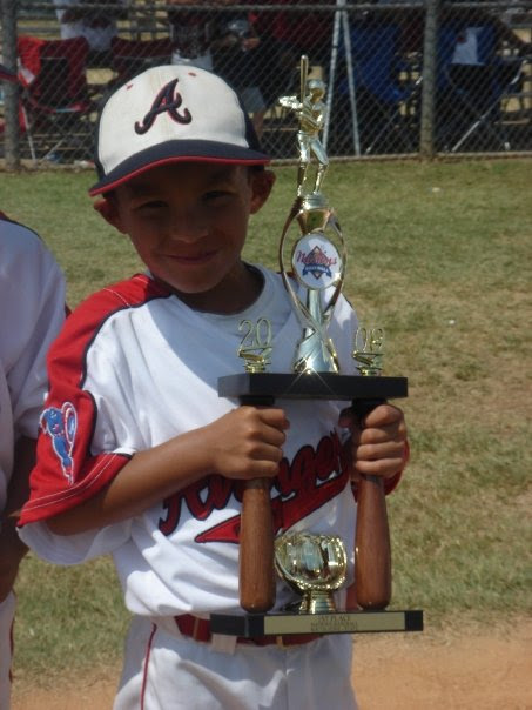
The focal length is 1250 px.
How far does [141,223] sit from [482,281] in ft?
19.5

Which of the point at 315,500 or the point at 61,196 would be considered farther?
the point at 61,196

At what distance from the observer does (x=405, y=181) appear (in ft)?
33.6

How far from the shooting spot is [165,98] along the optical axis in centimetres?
196

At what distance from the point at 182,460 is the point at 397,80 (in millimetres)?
9658

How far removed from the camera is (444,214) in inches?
366

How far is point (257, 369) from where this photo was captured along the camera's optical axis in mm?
1810

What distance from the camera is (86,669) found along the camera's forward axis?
3797 millimetres

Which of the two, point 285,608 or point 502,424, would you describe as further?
point 502,424

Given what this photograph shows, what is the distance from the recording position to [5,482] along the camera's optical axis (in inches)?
88.3

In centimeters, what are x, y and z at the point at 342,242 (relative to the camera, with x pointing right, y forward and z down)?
(12, 193, -17)

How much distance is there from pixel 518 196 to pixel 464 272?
6.88 ft

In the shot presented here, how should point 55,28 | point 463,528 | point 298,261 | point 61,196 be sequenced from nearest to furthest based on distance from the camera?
point 298,261 < point 463,528 < point 61,196 < point 55,28

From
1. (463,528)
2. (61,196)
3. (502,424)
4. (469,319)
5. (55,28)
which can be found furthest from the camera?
(55,28)

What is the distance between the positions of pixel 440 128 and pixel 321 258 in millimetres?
9370

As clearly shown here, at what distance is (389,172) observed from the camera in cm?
1053

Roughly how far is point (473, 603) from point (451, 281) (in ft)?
12.4

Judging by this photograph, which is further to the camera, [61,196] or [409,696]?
[61,196]

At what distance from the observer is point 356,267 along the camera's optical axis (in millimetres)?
7938

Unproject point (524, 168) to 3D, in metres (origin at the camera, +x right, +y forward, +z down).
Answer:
(2.20, 10.60, -1.58)

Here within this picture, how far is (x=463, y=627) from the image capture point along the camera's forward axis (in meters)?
4.03

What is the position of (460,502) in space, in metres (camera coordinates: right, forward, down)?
(0.78, 5.00, 0.59)

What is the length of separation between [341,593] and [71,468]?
51 cm
